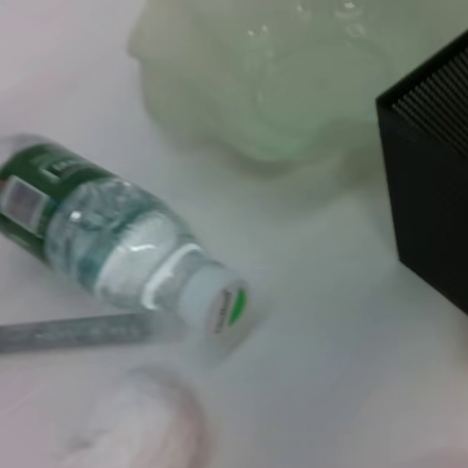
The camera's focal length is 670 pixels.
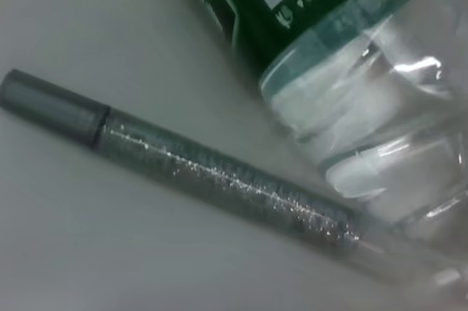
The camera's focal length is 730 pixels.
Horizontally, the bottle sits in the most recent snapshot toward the right.
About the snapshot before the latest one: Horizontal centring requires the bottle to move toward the right.
